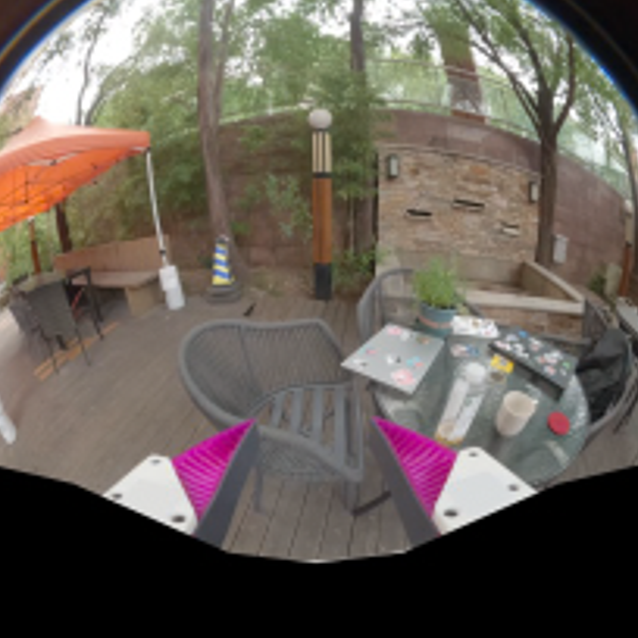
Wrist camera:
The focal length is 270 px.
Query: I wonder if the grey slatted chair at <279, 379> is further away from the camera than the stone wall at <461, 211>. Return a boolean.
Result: False
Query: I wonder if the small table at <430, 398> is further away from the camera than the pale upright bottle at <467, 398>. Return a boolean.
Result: True
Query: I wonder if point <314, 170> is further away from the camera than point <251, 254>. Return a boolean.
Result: False
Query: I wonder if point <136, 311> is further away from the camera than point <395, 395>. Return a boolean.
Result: True
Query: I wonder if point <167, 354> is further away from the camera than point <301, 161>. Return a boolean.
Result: False
